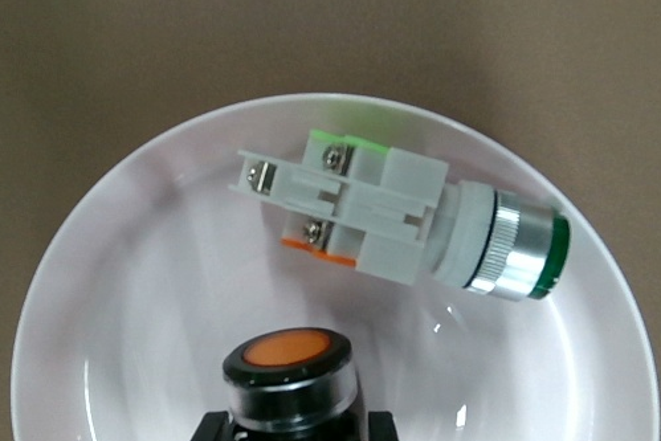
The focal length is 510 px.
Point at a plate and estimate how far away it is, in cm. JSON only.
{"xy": [167, 269], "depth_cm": 16.2}
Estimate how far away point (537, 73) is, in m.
0.147
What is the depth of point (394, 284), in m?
0.157
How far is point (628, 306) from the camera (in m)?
0.133
